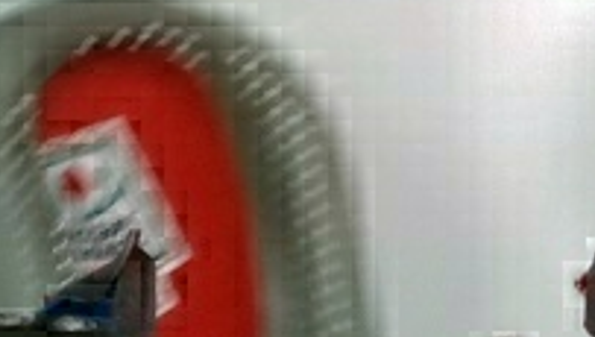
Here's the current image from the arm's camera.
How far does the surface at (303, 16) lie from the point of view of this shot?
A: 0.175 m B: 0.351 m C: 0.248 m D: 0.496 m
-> B: 0.351 m
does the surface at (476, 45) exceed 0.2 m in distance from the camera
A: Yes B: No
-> A: Yes
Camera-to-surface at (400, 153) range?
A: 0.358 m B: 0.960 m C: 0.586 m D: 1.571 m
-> A: 0.358 m
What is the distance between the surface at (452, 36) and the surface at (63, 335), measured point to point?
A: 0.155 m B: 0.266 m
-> B: 0.266 m
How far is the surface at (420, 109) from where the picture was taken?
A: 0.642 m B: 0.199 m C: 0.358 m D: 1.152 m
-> C: 0.358 m
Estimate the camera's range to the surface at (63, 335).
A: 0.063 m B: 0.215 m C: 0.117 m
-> C: 0.117 m
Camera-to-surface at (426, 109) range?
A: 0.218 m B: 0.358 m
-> B: 0.358 m
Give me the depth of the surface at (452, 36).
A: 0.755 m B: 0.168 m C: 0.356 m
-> C: 0.356 m
